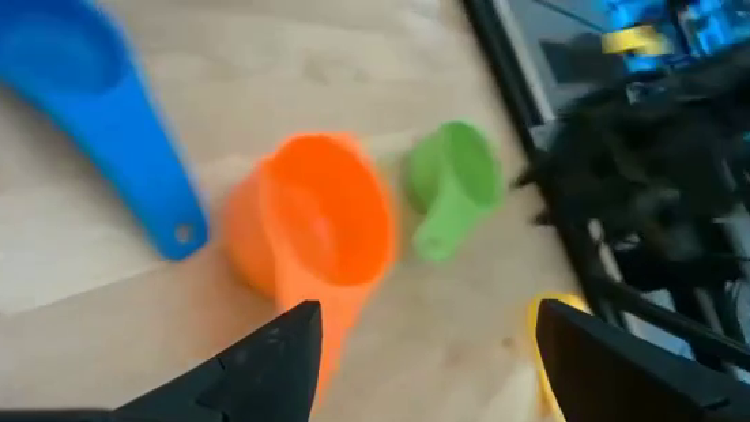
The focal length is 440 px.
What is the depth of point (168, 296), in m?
0.201
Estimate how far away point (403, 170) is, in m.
0.364
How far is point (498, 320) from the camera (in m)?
0.402
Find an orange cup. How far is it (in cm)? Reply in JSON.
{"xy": [309, 226], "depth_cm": 26.0}
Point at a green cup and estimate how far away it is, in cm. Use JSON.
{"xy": [455, 188], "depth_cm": 32.3}
